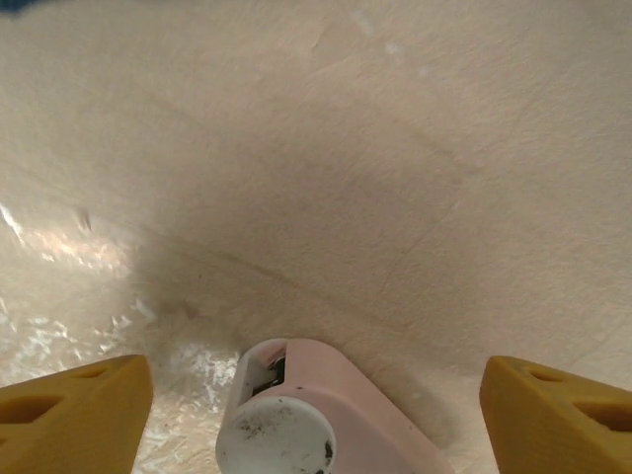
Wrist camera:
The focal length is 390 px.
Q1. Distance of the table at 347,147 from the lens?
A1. about 9.4 centimeters

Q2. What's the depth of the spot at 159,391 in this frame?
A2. about 10.9 centimeters

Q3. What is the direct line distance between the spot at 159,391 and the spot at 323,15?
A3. about 10.8 centimeters

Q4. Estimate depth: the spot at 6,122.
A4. about 9.1 centimeters

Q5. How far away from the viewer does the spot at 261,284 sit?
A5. about 10.2 centimeters

